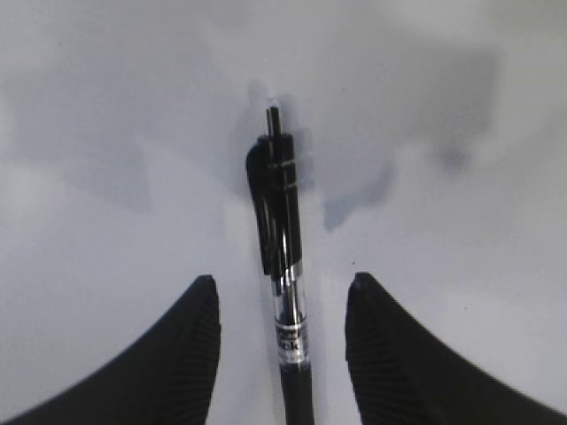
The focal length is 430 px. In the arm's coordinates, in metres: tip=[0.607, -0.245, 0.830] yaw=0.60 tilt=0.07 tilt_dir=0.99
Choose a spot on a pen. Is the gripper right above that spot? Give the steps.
Pen: at (282, 266)
Spot straight below the gripper: (274, 244)
Offset right in the picture: about 0.002 m
Offset up in the picture: about -0.008 m
Picture right, in the arm's axes = (cos(yaw), sin(yaw)) = (cos(0.60), sin(0.60)) = (0.825, 0.565)
Picture up, in the arm's axes = (-sin(yaw), cos(yaw)) = (-0.565, 0.825)
Move = offset right * picture right + offset up * picture up = 0.002 * (0.825, 0.565) + (-0.008) * (-0.565, 0.825) = (0.006, -0.005) m
Goal = tip + move = (0.607, -0.245) + (0.006, -0.005) = (0.613, -0.250) m
Distance to move = sqrt(0.006^2 + (-0.005)^2) = 0.008 m
Lined up (within 0.02 m)? 0.008 < 0.02, so yes
